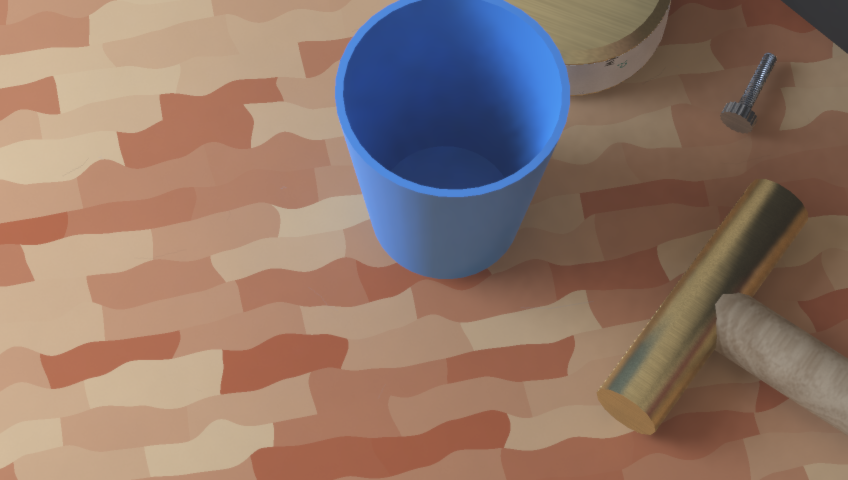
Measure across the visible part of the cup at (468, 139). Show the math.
True span ~ 7.7 cm
Endpoints: (345, 139), (558, 139)
Span in the image = 558 - 345 = 213 px
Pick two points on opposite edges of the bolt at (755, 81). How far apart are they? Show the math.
True span ~ 3.7 cm
Endpoints: (732, 129), (770, 53)
Span in the image = sqrt((770 - 732)**2 + (129 - 53)**2) = 85 px
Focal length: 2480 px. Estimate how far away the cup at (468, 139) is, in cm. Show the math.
Distance from the camera = focal length * true span / span in the image = 2480 * 7.7 / 213 = 89.7 cm
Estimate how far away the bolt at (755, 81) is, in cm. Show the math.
Distance from the camera = focal length * true span / span in the image = 2480 * 3.7 / 85 = 108.0 cm
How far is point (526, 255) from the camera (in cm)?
98.8
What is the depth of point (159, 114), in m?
1.011
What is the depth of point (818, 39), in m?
1.032
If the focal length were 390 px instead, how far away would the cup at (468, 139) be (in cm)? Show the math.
Distance from the camera = focal length * true span / span in the image = 390 * 7.7 / 213 = 14.1 cm
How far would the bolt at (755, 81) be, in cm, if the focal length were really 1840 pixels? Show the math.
Distance from the camera = focal length * true span / span in the image = 1840 * 3.7 / 85 = 80.1 cm
